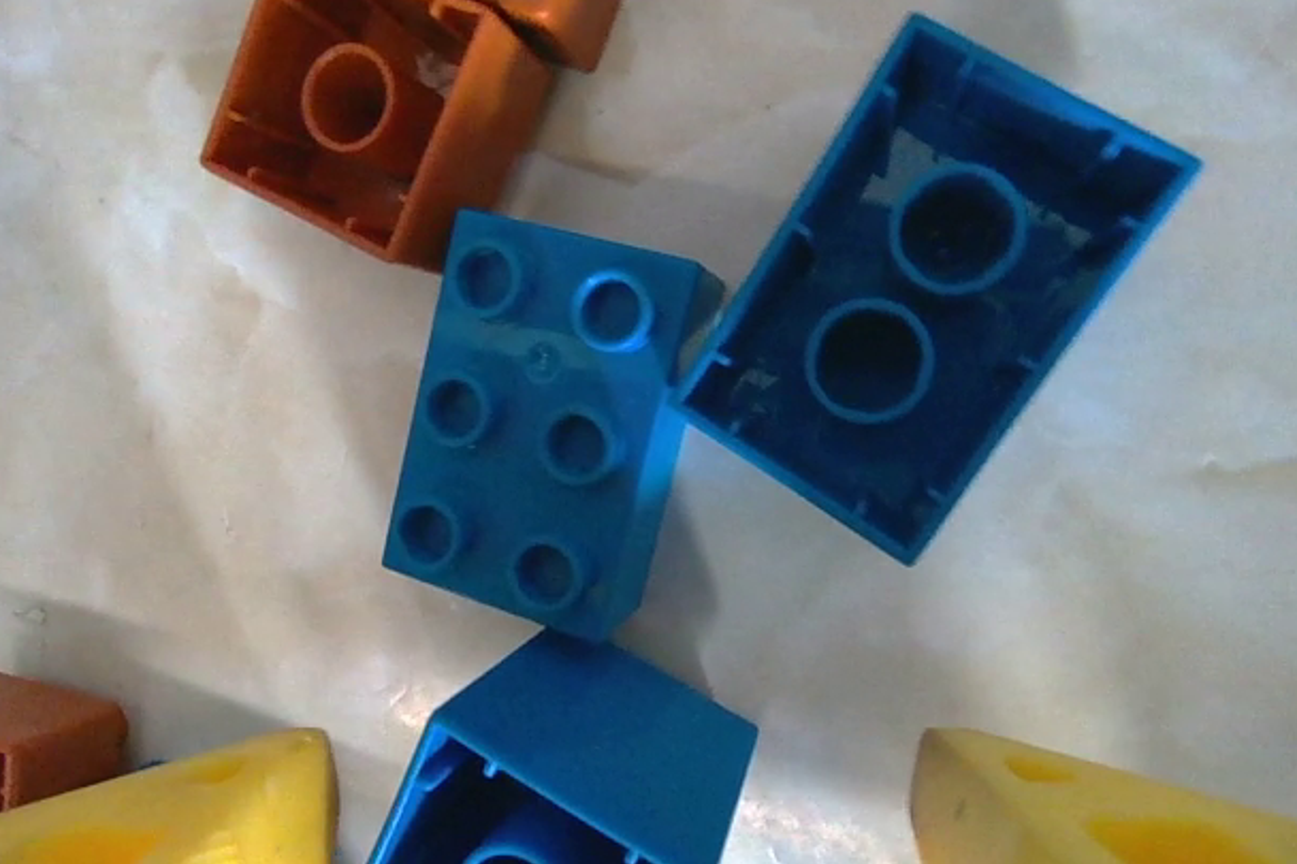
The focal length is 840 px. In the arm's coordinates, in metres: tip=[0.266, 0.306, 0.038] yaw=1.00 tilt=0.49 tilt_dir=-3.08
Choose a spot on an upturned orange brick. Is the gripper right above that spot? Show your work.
Upturned orange brick: pixel (365, 116)
Going straight down, the gripper lands at: (626, 771)
Offset right in the image ≈ -0.038 m
Offset up in the image ≈ 0.079 m
Image right, in the arm's axes = (cos(yaw), sin(yaw)) = (cos(1.00), sin(1.00)) = (0.540, 0.841)
Image up, in the arm's axes = (-sin(yaw), cos(yaw)) = (-0.841, 0.540)
Move = offset right × image right + offset up × image up = -0.038 × (0.540, 0.841) + 0.079 × (-0.841, 0.540) = (-0.087, 0.011) m
Target = tip + move = (0.266, 0.306) + (-0.087, 0.011) = (0.179, 0.317) m
Length of the move = √((-0.087)² + 0.011²) = 0.088 m
Lined up (within 0.02 m)? 0.088 ≥ 0.02, so no
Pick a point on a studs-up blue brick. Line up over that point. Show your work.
Studs-up blue brick: pixel (536, 446)
Going straight down, the gripper lands at: (626, 771)
Offset right in the image ≈ -0.012 m
Offset up in the image ≈ 0.036 m
Image right, in the arm's axes = (cos(yaw), sin(yaw)) = (cos(1.00), sin(1.00)) = (0.540, 0.841)
Image up, in the arm's axes = (-sin(yaw), cos(yaw)) = (-0.841, 0.540)
Move = offset right × image right + offset up × image up = -0.012 × (0.540, 0.841) + 0.036 × (-0.841, 0.540) = (-0.037, 0.009) m
Target = tip + move = (0.266, 0.306) + (-0.037, 0.009) = (0.229, 0.315) m
Length of the move = √((-0.037)² + 0.009²) = 0.038 m
Already lined up (within 0.02 m)? 0.038 ≥ 0.02, so no
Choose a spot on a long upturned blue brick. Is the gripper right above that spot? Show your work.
Long upturned blue brick: pixel (931, 286)
Going straight down, the gripper lands at: (626, 771)
Offset right in the image ≈ 0.031 m
Offset up in the image ≈ 0.053 m
Image right, in the arm's axes = (cos(yaw), sin(yaw)) = (cos(1.00), sin(1.00)) = (0.540, 0.841)
Image up, in the arm's axes = (-sin(yaw), cos(yaw)) = (-0.841, 0.540)
Move = offset right × image right + offset up × image up = 0.031 × (0.540, 0.841) + 0.053 × (-0.841, 0.540) = (-0.028, 0.055) m
Target = tip + move = (0.266, 0.306) + (-0.028, 0.055) = (0.238, 0.361) m
Length of the move = √((-0.028)² + 0.055²) = 0.062 m
Lined up (within 0.02 m)? 0.062 ≥ 0.02, so no
